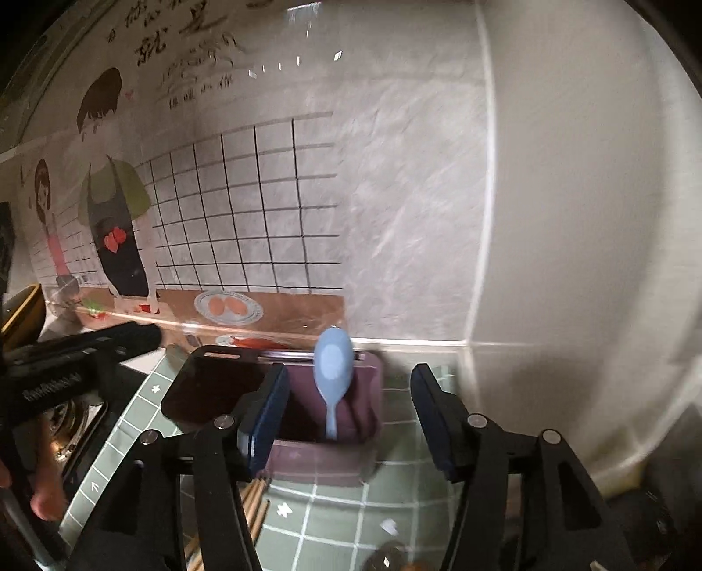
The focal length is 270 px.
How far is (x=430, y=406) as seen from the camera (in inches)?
3.38

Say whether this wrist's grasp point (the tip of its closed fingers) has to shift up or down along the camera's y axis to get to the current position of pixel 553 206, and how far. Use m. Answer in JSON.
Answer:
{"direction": "up", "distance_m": 0.089}

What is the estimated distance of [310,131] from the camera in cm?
21.3

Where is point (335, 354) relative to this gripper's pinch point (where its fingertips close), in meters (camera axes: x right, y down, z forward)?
(-0.013, 0.009, 0.090)

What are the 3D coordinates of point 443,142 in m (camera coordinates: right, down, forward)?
(0.083, -0.139, 0.201)

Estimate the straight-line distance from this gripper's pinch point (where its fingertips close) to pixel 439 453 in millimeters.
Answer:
66

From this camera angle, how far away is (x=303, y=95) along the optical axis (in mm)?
194

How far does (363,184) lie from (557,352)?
20.8 centimetres

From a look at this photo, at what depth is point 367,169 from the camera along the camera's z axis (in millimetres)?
227

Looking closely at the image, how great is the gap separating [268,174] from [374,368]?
0.689ft

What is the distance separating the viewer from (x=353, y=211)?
25.0cm

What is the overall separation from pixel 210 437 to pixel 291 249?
0.778 feet

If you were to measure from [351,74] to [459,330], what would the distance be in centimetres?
29.6

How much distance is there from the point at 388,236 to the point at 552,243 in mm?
161

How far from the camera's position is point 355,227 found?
259mm

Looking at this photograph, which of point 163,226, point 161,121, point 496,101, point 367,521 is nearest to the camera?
point 496,101

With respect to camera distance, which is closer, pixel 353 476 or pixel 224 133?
pixel 353 476

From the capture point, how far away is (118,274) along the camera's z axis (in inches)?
13.98

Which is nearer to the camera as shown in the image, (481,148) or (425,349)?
(481,148)

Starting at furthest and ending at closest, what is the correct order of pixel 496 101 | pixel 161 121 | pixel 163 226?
pixel 163 226, pixel 161 121, pixel 496 101

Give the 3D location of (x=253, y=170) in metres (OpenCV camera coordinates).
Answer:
(-0.098, -0.131, 0.240)

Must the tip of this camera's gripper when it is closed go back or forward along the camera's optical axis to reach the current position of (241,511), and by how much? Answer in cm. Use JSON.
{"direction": "back", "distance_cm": 8.4}

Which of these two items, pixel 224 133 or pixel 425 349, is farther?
pixel 425 349

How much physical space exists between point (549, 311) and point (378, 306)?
0.196m

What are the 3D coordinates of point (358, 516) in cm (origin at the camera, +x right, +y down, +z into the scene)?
(0.7, 20.0, 19.0)

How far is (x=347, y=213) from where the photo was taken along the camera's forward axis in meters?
0.253

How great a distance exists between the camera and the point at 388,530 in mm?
175
